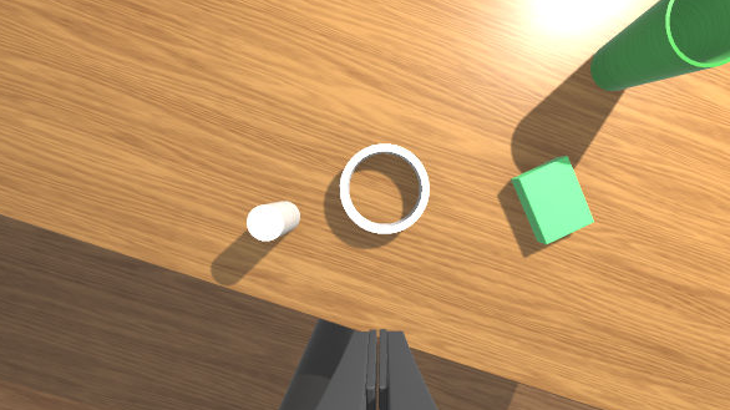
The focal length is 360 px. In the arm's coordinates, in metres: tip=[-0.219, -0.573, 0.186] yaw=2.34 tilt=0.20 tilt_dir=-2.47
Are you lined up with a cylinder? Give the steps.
Cylinder: at (273, 219)
Spot straight below the gripper: (378, 232)
Gap right in the image ≈ -0.092 m
Gap up in the image ≈ 0.023 m
Image right, in the arm's axes = (cos(yaw), sin(yaw)) = (cos(2.34), sin(2.34)) = (-0.696, 0.718)
Image up, in the arm's axes = (-sin(yaw), cos(yaw)) = (-0.718, -0.696)
Move = gap right · image right + gap up · image up = -0.092 · (-0.696, 0.718) + 0.023 · (-0.718, -0.696) = (0.048, -0.082) m
New position = tip + move = (-0.219, -0.573) + (0.048, -0.082) = (-0.171, -0.655) m
Length of the move = √(0.048² + (-0.082)²) = 0.095 m
Lined up (within 0.02 m)? 0.095 ≥ 0.02, so no
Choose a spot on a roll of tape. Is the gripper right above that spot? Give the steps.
Roll of tape: at (422, 188)
Spot straight below the gripper: (378, 232)
Gap right in the image ≈ 0.047 m
Gap up in the image ≈ 0.048 m
Image right, in the arm's axes = (cos(yaw), sin(yaw)) = (cos(2.34), sin(2.34)) = (-0.696, 0.718)
Image up, in the arm's axes = (-sin(yaw), cos(yaw)) = (-0.718, -0.696)
Move = gap right · image right + gap up · image up = 0.047 · (-0.696, 0.718) + 0.048 · (-0.718, -0.696) = (-0.067, 0.000) m
New position = tip + move = (-0.219, -0.573) + (-0.067, 0.000) = (-0.286, -0.573) m
Length of the move = √((-0.067)² + 0.000²) = 0.067 m
Lined up (within 0.02 m)? 0.067 ≥ 0.02, so no
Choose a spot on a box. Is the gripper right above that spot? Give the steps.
Box: at (552, 200)
Spot straight below the gripper: (378, 232)
Gap right in the image ≈ 0.181 m
Gap up in the image ≈ 0.035 m
Image right, in the arm's axes = (cos(yaw), sin(yaw)) = (cos(2.34), sin(2.34)) = (-0.696, 0.718)
Image up, in the arm's axes = (-sin(yaw), cos(yaw)) = (-0.718, -0.696)
Move = gap right · image right + gap up · image up = 0.181 · (-0.696, 0.718) + 0.035 · (-0.718, -0.696) = (-0.151, 0.106) m
New position = tip + move = (-0.219, -0.573) + (-0.151, 0.106) = (-0.370, -0.467) m
Length of the move = √((-0.151)² + 0.106²) = 0.184 m
Lined up (within 0.02 m)? 0.184 ≥ 0.02, so no
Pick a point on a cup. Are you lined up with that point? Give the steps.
Cup: at (696, 29)
Spot straight below the gripper: (378, 232)
Gap right in the image ≈ 0.280 m
Gap up in the image ≈ 0.184 m
Image right, in the arm's axes = (cos(yaw), sin(yaw)) = (cos(2.34), sin(2.34)) = (-0.696, 0.718)
Image up, in the arm's axes = (-sin(yaw), cos(yaw)) = (-0.718, -0.696)
Move = gap right · image right + gap up · image up = 0.280 · (-0.696, 0.718) + 0.184 · (-0.718, -0.696) = (-0.327, 0.073) m
New position = tip + move = (-0.219, -0.573) + (-0.327, 0.073) = (-0.546, -0.500) m
Length of the move = √((-0.327)² + 0.073²) = 0.335 m
Lined up (within 0.02 m)? 0.335 ≥ 0.02, so no
